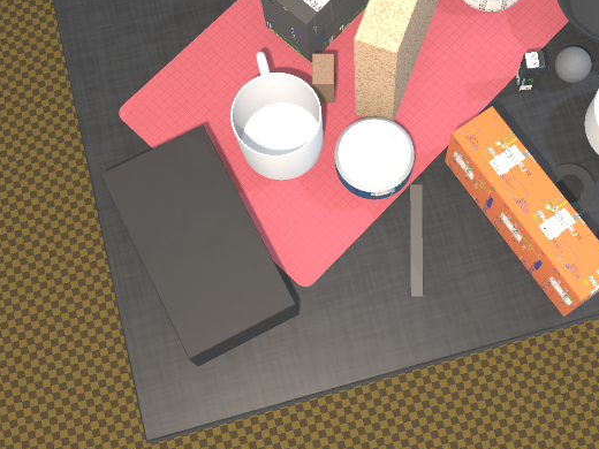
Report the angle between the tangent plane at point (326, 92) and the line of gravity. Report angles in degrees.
0°.
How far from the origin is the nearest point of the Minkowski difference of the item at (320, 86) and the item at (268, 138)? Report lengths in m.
0.01 m.
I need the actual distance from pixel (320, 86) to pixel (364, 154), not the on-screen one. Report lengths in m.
0.09 m.
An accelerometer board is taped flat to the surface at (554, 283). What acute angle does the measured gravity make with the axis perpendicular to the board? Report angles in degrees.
90°.
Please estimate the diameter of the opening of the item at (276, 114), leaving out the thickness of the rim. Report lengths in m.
0.09 m.
